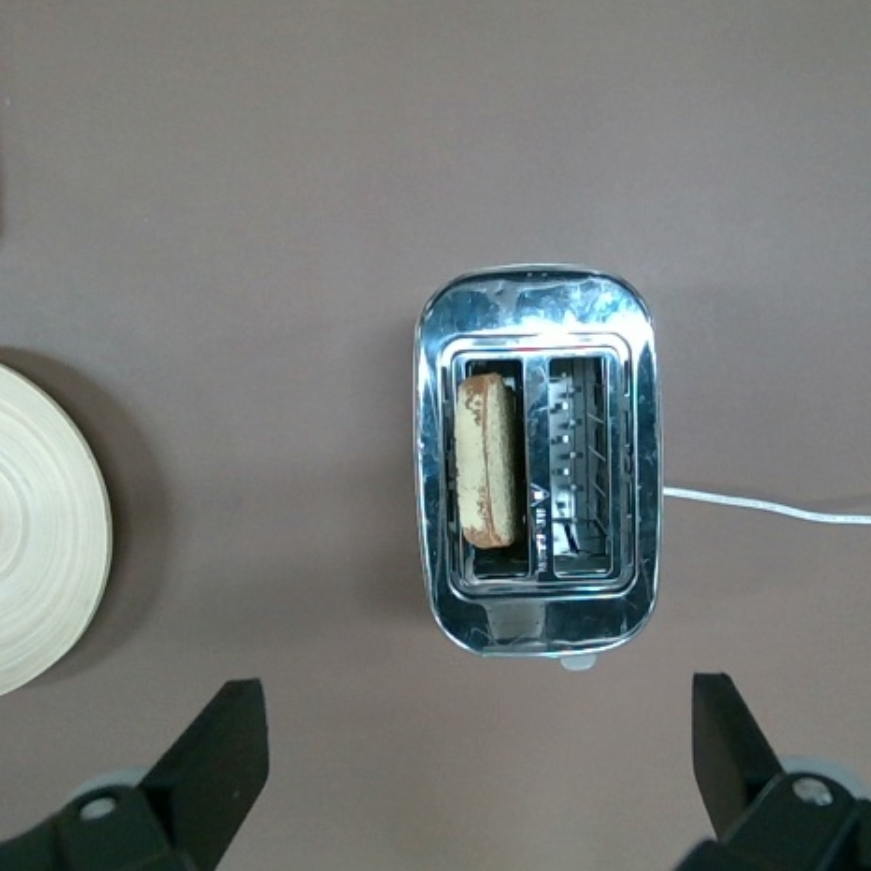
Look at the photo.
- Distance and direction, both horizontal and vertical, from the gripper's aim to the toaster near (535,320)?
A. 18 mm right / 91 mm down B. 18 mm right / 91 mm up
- B
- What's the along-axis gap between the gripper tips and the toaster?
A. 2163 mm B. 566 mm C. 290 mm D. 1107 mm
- C
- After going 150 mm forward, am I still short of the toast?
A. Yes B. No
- A
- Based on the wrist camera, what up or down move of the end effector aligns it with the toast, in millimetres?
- 2 mm up.
